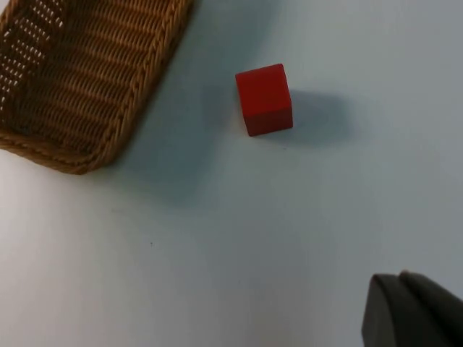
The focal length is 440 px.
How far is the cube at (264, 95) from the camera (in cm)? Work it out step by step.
Real size ≈ 6.6 cm
Opposite edges: (258, 68), (272, 132)
Size in the image = sqrt((272 - 258)^2 + (132 - 68)^2) = 66 px
Distance = focal length * real size / size in the image = 440 * 6.6 / 66 = 44.0 cm
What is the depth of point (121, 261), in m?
0.450
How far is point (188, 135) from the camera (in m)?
0.482
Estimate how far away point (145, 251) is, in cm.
44.9
